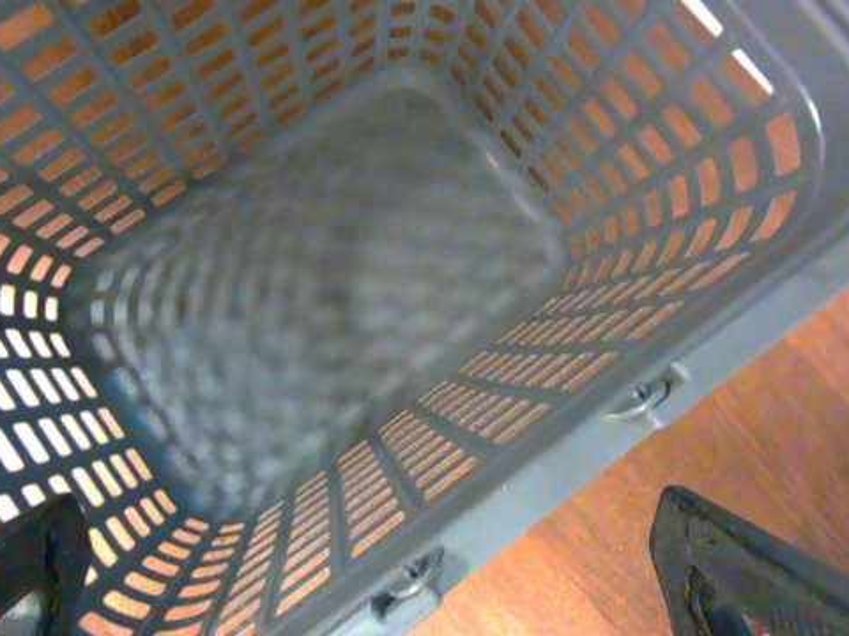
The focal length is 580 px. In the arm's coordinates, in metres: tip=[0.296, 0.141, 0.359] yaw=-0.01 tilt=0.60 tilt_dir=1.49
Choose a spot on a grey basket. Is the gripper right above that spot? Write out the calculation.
Grey basket: pixel (798, 195)
Where the gripper would land: (350, 428)
Gap right in the picture: about 0.183 m
Gap up in the picture: about 0.108 m
Picture right, in the arm's axes = (cos(yaw), sin(yaw)) = (cos(-0.01), sin(-0.01)) = (1.000, -0.010)
Picture up, in the arm's axes = (-sin(yaw), cos(yaw)) = (0.010, 1.000)
Move = gap right * picture right + gap up * picture up = 0.183 * (1.000, -0.010) + 0.108 * (0.010, 1.000) = (0.184, 0.106) m
Goal = tip + move = (0.296, 0.141) + (0.184, 0.106) = (0.480, 0.247) m
Length of the move = sqrt(0.184^2 + 0.106^2) = 0.212 m
Lined up (within 0.02 m)? 0.212 >= 0.02, so no
